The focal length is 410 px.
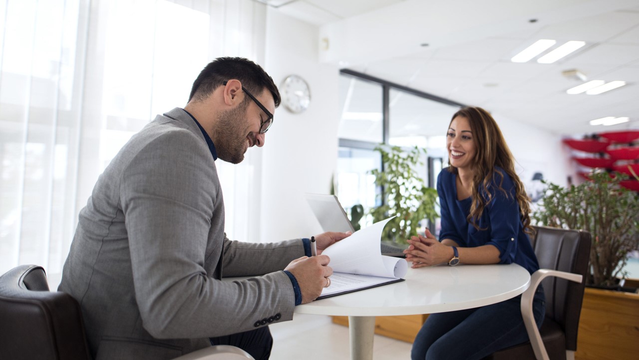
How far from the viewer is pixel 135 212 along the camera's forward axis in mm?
827

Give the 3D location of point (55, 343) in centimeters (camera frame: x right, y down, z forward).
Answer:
(-48, 30, 75)

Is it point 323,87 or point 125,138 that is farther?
point 323,87

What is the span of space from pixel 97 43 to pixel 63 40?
0.20 m

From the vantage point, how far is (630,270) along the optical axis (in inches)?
298

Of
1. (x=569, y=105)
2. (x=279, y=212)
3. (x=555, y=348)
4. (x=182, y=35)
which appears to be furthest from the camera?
(x=569, y=105)

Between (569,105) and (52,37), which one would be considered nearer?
(52,37)

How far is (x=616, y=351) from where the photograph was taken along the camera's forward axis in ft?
7.94

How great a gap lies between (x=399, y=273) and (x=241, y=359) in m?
0.57

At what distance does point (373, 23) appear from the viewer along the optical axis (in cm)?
390

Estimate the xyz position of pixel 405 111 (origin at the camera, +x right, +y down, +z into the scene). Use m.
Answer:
(1.41, -1.12, 6.70)

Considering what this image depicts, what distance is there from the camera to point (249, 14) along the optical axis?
3.62 metres

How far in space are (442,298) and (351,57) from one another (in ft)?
11.3

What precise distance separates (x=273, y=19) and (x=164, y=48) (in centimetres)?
124

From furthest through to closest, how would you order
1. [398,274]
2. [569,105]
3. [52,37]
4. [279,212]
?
[569,105]
[279,212]
[52,37]
[398,274]

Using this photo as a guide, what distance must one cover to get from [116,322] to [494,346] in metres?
1.23

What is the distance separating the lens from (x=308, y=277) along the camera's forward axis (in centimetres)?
101

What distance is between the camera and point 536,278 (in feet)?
5.20

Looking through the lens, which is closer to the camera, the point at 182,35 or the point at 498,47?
the point at 182,35

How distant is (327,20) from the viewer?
4.11 m

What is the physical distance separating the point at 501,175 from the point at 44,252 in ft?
8.33

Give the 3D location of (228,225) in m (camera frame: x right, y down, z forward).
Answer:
(-0.75, 0.37, 3.36)

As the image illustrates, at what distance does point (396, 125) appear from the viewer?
21.6ft
